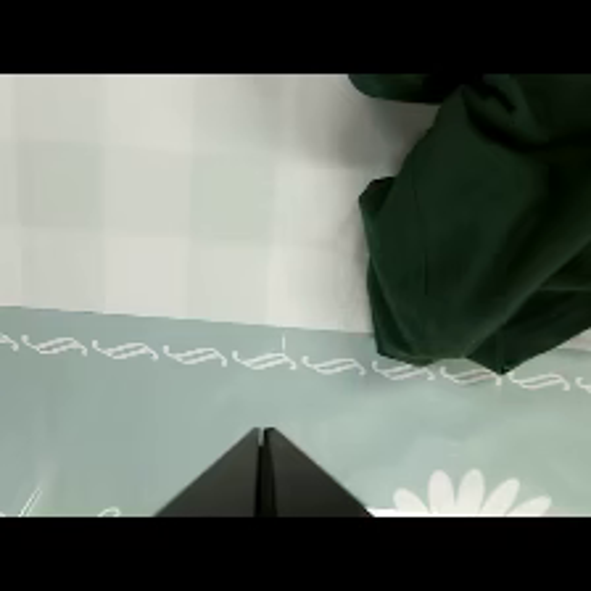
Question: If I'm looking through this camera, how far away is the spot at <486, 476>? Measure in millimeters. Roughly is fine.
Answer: 347 mm

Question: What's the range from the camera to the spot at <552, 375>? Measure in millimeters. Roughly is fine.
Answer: 328 mm

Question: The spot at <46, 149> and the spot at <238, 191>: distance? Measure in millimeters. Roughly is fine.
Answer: 93 mm

